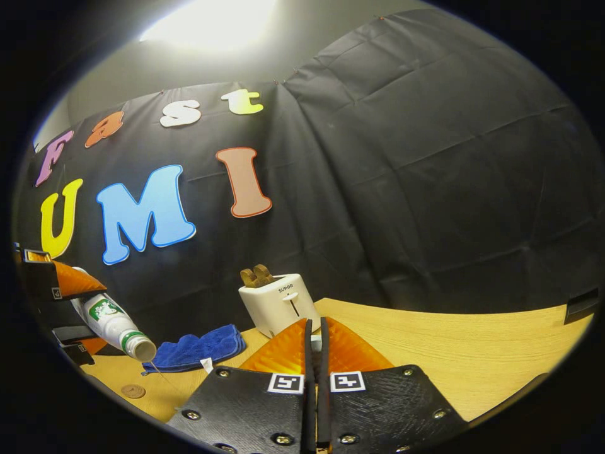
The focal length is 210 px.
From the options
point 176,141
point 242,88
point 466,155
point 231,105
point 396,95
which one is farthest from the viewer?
point 242,88

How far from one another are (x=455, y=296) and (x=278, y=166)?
64.1 centimetres

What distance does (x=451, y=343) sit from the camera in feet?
0.437

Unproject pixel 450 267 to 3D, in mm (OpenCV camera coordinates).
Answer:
(300, 91, 321)

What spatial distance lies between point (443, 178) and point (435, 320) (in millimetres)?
292

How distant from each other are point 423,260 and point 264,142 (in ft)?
2.089

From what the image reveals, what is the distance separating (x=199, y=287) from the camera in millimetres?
400

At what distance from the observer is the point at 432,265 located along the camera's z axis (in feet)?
1.153

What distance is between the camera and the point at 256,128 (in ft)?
2.145

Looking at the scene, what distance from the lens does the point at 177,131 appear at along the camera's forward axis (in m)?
0.494

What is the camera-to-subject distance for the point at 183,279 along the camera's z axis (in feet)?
1.267

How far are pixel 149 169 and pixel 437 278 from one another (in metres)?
0.778

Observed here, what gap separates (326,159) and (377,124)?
8.61 inches

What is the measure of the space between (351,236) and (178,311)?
0.491 meters

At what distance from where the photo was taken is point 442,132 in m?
0.287

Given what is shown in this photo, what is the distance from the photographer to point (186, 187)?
0.459m

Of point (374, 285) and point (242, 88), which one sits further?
point (242, 88)

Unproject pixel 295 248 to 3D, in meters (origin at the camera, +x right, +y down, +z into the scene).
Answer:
(-0.020, 0.067, 0.559)

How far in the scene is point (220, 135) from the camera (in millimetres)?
568

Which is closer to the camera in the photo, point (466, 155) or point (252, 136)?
point (466, 155)

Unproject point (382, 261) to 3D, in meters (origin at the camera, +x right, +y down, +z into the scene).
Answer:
(0.194, 0.096, 0.452)

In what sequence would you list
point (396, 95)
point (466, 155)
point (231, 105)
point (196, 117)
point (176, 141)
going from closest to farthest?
point (466, 155)
point (396, 95)
point (176, 141)
point (196, 117)
point (231, 105)

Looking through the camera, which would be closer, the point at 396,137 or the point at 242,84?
the point at 396,137
